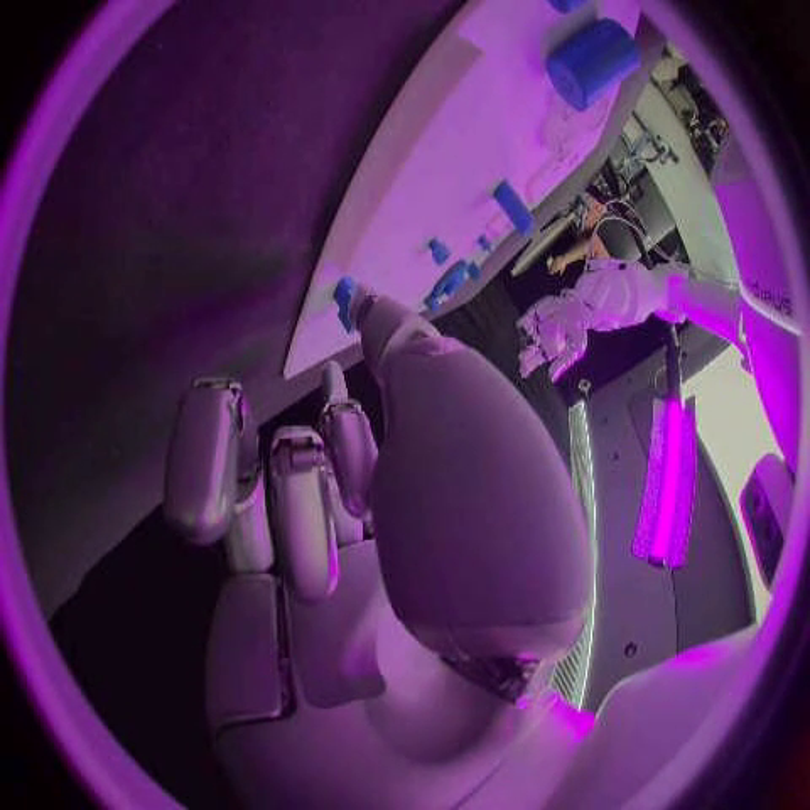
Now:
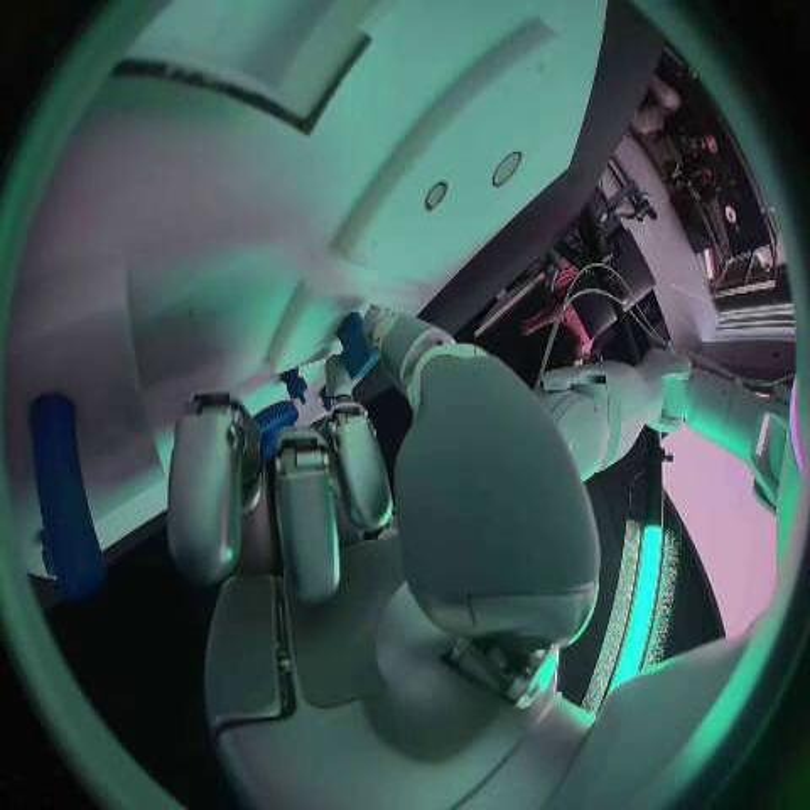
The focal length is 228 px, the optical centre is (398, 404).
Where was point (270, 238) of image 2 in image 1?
[526, 176]
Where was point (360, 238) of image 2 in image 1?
[536, 182]
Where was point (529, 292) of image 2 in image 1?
[560, 232]
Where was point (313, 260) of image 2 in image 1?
[524, 186]
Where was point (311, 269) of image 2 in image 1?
[522, 189]
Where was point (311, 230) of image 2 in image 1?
[530, 177]
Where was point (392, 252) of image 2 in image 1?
[536, 189]
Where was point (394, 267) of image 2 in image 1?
[532, 195]
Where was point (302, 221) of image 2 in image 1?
[531, 174]
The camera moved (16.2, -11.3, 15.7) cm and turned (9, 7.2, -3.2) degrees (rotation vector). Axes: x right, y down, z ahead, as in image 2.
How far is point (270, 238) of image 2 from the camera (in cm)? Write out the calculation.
Same point in image 1: (526, 176)
Lens distortion: too large to triangulate
Depth by eye ~ 5.9 cm
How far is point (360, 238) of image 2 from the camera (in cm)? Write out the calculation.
Same point in image 1: (536, 182)
Lens distortion: too large to triangulate
Depth by eye ~ 8.3 cm
